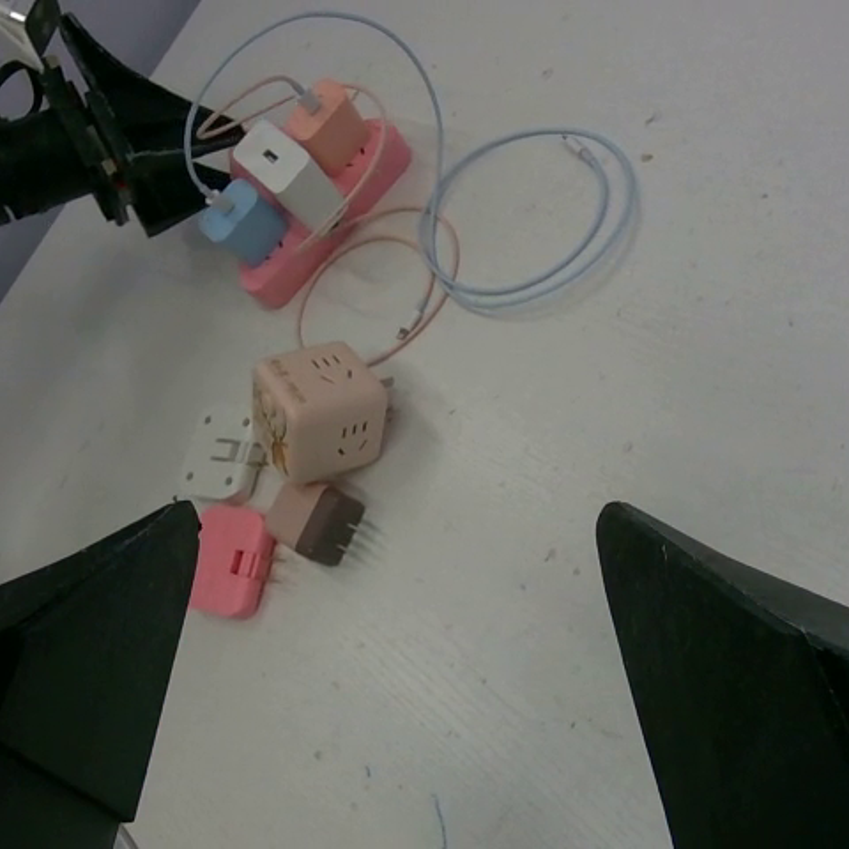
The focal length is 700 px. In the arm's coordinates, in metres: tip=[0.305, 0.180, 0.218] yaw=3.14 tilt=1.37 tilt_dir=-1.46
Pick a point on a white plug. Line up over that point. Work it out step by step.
White plug: pixel (269, 154)
Spot straight below the gripper: (618, 652)
Error right in the image ≈ -0.148 m
Error up in the image ≈ 0.291 m
Image right, in the arm's axes = (cos(yaw), sin(yaw)) = (cos(3.14), sin(3.14)) = (-1.000, 0.002)
Image up, in the arm's axes = (-sin(yaw), cos(yaw)) = (-0.002, -1.000)
Move = error right × image right + error up × image up = -0.148 × (-1.000, 0.002) + 0.291 × (-0.002, -1.000) = (0.147, -0.291) m
New position = tip + move = (0.305, 0.180) + (0.147, -0.291) = (0.452, -0.111) m
Length of the move = √(0.147² + (-0.291)²) = 0.326 m
Lined up before the move (within 0.02 m)? 0.326 ≥ 0.02, so no
